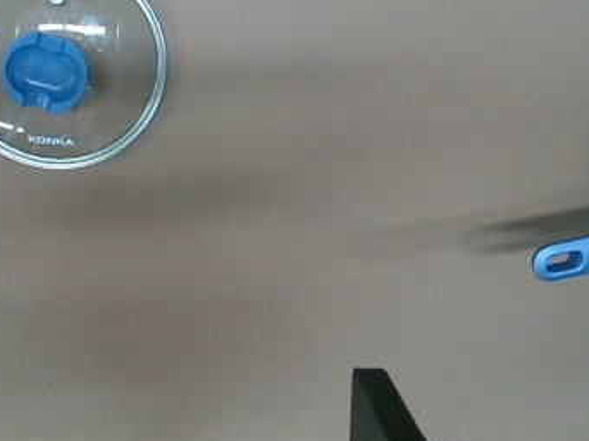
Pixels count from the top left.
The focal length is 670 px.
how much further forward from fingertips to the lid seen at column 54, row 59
0.315 m.
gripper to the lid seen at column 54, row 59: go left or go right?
Left.
